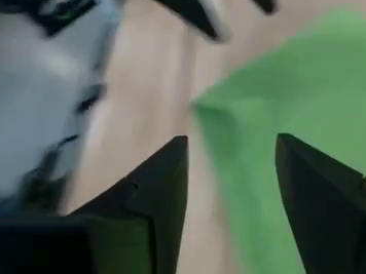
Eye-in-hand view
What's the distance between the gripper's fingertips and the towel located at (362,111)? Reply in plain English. The gap between the jaw tips and the towel located at (362,111) is about 0.154 m.
